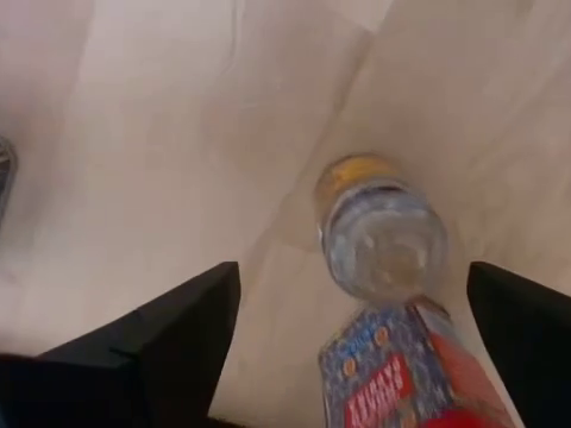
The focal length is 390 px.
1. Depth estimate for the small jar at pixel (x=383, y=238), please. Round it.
12 centimetres
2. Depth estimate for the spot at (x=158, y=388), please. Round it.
7 centimetres
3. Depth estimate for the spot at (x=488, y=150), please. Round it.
16 centimetres
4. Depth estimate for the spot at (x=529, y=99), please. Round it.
15 centimetres
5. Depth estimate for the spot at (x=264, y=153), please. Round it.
16 centimetres
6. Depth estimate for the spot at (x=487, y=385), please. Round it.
13 centimetres
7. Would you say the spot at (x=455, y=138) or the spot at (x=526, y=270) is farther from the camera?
the spot at (x=526, y=270)
